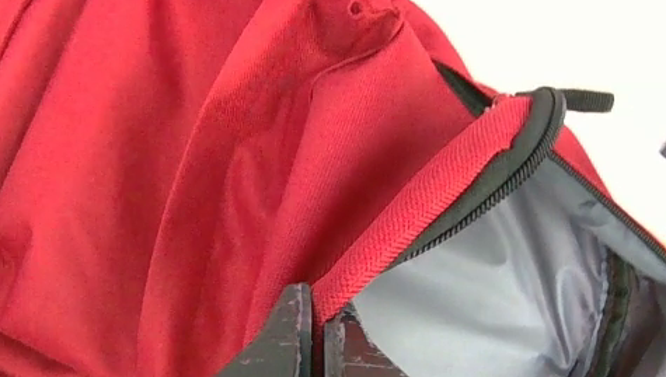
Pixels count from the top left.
The spot at (229, 108) is how far from the spot at (523, 199) in centimetres? Leave out the unit.
=> 18.7
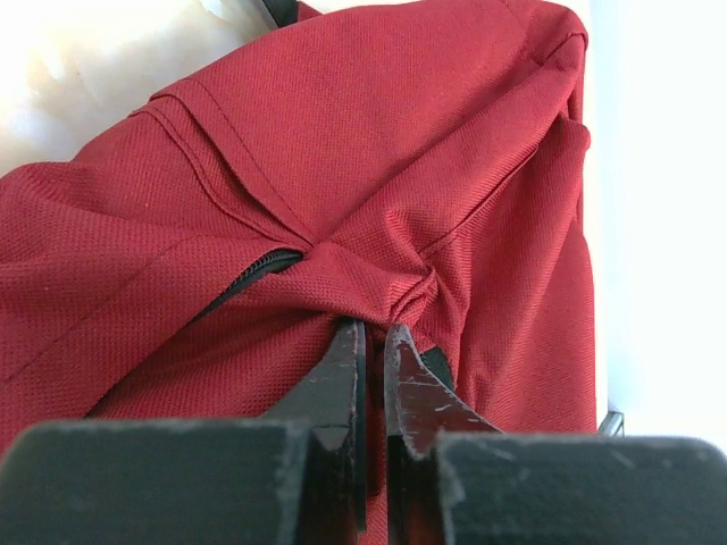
The spot at (181, 201) is how far from the spot at (184, 317) in centimetres? Leave out the unit.
=> 3.7
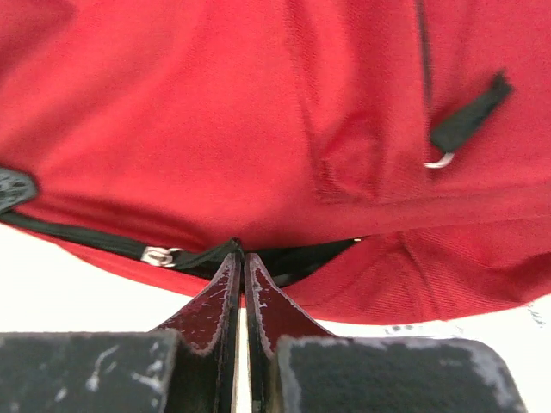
The spot at (507, 191) is how far from the spot at (393, 203) in centimetres? Leave out the unit.
=> 4.7
